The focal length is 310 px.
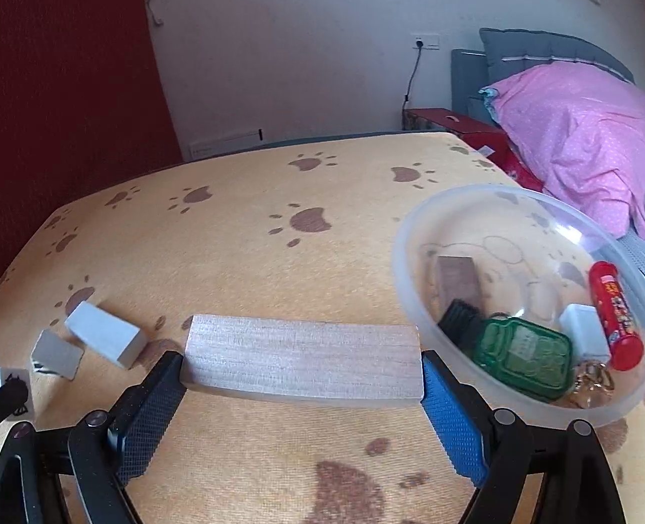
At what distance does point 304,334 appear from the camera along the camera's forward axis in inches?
4.40

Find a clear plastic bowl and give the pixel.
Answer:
(415, 236)

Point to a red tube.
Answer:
[613,313]

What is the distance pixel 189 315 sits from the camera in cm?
20.9

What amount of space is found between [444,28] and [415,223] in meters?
1.69

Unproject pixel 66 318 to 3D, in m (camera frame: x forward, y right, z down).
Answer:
(0.213, -0.239, 0.052)

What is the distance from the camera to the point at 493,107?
3.916 ft

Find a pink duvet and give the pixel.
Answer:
[585,136]

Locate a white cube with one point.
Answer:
(580, 328)

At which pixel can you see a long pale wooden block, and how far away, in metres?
(303, 361), 0.105 metres

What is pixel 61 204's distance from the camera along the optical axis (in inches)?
19.29

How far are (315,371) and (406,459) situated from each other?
78 mm

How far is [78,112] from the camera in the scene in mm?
553

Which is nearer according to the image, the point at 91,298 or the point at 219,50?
the point at 91,298

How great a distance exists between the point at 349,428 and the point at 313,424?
1.9 cm

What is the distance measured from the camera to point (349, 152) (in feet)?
1.33

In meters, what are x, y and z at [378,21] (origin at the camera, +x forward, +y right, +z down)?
(1.185, 0.306, -1.207)

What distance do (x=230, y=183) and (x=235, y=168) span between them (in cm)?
4.9

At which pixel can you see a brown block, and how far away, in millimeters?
(458,281), 194 millimeters

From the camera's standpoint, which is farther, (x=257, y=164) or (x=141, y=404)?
(x=257, y=164)

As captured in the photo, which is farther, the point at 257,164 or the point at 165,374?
the point at 257,164

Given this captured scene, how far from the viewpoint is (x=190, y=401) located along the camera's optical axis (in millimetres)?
157

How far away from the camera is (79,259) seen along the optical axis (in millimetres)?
285
